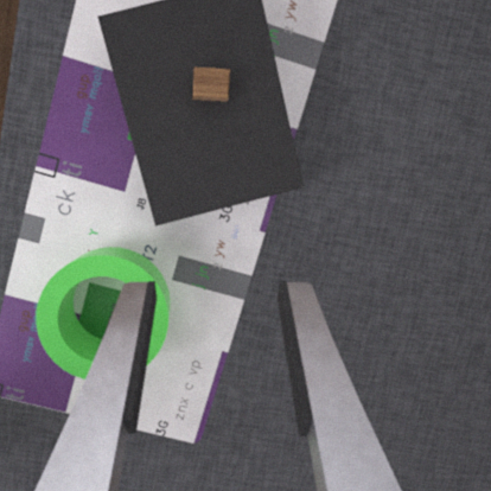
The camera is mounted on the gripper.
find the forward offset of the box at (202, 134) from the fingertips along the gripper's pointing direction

Looks like 21.8 cm.

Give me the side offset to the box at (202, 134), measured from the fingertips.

Best guess: 1.1 cm to the left.

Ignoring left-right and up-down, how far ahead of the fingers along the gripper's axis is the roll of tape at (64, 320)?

14.0 cm in the pointing direction.

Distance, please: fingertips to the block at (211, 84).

22.8 cm away.

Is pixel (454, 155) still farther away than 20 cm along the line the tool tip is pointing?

yes

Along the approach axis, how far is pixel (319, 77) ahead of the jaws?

Roughly 30.0 cm ahead of the tips.

